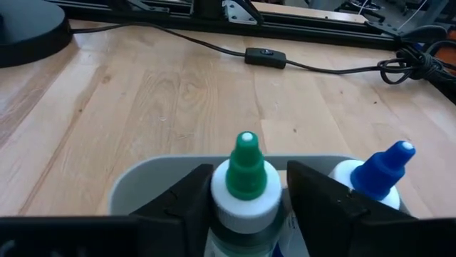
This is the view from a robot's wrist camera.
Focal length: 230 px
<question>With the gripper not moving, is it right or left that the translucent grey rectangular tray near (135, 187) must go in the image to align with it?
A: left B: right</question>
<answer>B</answer>
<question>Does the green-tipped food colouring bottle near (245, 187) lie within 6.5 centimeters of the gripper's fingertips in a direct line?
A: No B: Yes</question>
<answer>B</answer>
